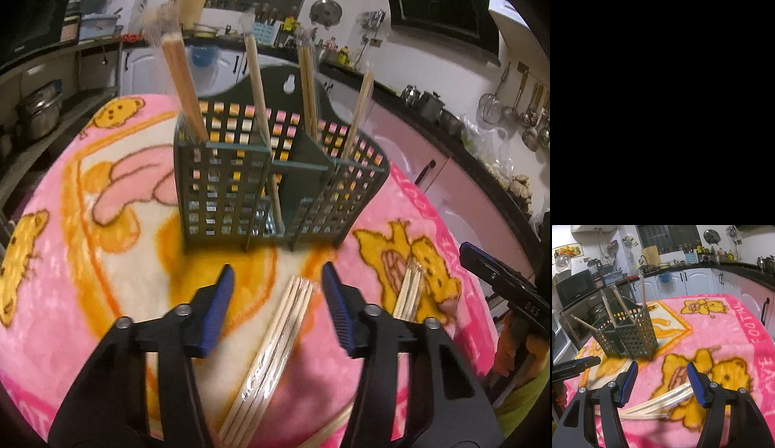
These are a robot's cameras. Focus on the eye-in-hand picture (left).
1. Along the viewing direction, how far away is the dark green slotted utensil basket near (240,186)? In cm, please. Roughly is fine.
15
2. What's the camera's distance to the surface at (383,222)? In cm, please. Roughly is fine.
30
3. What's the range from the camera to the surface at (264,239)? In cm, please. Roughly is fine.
21
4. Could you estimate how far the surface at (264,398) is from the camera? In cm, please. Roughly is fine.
11
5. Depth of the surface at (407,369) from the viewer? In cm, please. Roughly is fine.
15
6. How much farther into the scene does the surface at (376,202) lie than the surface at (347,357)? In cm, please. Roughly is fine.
19
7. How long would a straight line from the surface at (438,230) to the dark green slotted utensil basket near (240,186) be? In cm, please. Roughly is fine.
42
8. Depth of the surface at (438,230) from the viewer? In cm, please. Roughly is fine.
35
